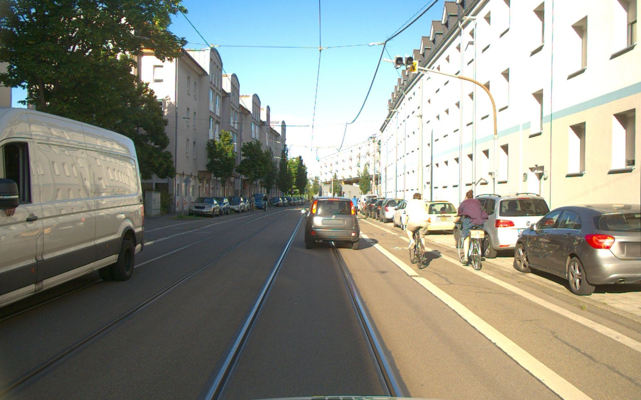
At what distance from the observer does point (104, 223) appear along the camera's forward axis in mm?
8542

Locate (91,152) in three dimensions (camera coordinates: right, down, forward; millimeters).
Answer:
(-3647, -655, 8415)

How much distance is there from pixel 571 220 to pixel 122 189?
807cm

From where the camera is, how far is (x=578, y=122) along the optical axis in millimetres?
16854

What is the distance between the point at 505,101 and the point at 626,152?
30.9 ft

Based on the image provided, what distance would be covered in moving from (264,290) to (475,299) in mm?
3411

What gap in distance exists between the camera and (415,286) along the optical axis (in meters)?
9.51

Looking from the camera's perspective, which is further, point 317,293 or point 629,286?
point 629,286

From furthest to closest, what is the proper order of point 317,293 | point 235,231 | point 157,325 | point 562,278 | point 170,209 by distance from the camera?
point 170,209
point 235,231
point 562,278
point 317,293
point 157,325

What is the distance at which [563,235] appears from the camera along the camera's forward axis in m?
9.78

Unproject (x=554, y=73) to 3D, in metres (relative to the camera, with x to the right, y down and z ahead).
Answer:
(7.87, -4.05, 18.54)

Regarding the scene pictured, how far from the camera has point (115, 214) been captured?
9020 mm

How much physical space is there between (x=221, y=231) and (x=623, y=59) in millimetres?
16192

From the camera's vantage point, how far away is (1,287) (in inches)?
226

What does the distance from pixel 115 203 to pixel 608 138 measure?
13.0 meters

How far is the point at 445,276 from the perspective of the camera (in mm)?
11067

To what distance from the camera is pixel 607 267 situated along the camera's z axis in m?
8.50

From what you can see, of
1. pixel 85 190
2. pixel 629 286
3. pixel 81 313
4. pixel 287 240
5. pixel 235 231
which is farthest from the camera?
pixel 235 231

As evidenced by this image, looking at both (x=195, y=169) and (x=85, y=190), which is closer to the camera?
(x=85, y=190)

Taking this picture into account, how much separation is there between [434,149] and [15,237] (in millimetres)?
32995

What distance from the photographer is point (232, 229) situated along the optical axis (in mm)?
25114

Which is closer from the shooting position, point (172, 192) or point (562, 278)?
point (562, 278)

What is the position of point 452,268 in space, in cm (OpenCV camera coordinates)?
(293, 158, 1243)
